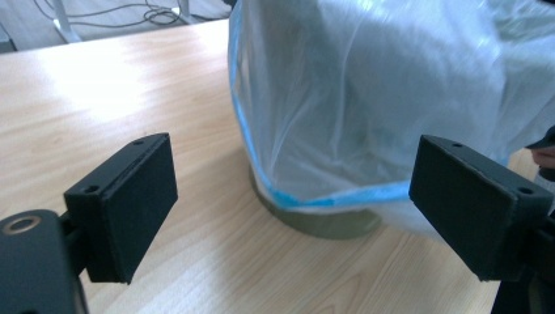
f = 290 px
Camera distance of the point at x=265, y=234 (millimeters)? About 259 millimeters from the camera.
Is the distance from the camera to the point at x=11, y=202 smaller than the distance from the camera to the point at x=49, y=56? yes
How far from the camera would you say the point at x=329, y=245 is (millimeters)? I'd estimate 264 millimeters.
